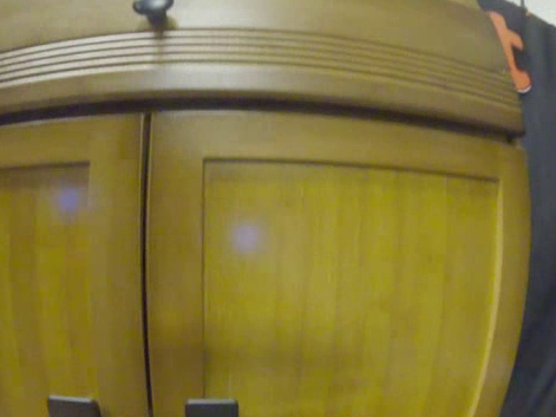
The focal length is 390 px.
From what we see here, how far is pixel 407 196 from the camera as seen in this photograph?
225 mm

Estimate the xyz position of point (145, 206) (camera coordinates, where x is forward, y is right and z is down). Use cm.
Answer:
(20.2, -7.3, -0.3)

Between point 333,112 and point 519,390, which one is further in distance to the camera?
point 519,390

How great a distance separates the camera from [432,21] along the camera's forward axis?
24.9 centimetres

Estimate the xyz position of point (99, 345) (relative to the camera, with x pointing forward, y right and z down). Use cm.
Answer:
(18.8, -10.4, 8.8)

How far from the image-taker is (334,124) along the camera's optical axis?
8.65 inches

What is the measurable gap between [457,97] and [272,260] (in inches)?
7.15

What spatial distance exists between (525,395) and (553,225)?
1.579 feet

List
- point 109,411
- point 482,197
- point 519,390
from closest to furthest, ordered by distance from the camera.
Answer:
1. point 109,411
2. point 482,197
3. point 519,390

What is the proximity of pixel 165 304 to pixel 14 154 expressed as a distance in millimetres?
139

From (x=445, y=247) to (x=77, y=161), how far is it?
9.12 inches

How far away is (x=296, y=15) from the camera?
0.227 m

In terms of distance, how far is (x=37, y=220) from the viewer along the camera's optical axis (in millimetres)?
186

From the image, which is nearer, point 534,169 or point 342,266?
point 342,266

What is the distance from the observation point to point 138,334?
192mm

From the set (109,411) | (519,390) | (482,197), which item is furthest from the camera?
(519,390)

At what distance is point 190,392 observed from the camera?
0.192 meters

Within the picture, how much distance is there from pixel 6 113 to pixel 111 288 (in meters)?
0.146

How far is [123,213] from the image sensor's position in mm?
195

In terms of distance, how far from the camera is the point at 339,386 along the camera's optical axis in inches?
8.23

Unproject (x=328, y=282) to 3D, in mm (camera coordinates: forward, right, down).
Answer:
(212, 30, 48)

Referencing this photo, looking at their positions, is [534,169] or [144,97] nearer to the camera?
[144,97]

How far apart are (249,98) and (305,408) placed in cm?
21.6
